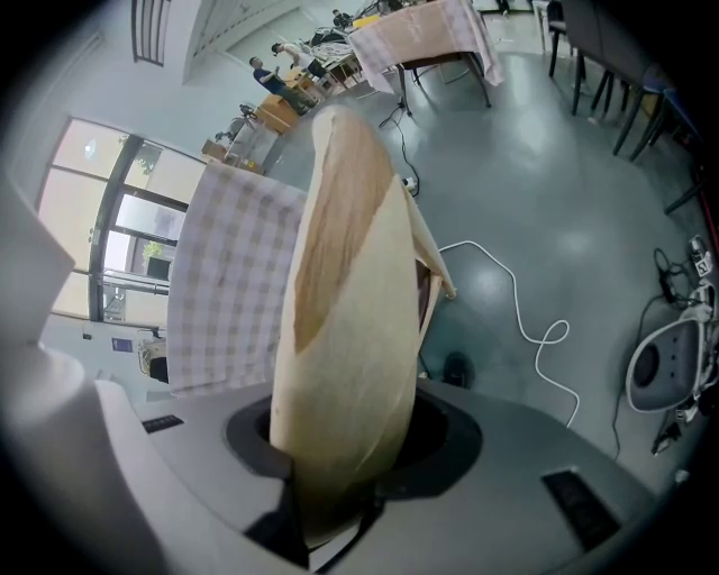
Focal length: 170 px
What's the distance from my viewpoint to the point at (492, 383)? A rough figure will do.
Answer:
47 cm or so.
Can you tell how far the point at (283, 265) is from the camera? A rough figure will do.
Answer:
Depth: 53 cm.
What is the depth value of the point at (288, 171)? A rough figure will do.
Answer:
The depth is 171 cm.
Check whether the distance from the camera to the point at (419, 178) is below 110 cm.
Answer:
yes
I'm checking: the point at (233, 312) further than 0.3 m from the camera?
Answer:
yes
